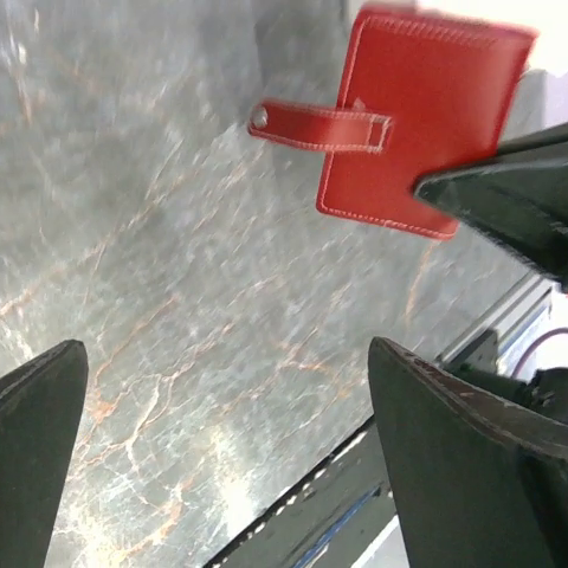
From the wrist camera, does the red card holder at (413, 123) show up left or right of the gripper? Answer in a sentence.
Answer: From the hand's current position, the red card holder at (413, 123) is to the right.
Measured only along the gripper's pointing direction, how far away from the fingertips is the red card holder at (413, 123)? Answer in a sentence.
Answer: The axial distance from the jaws to the red card holder at (413, 123) is 12.8 cm.
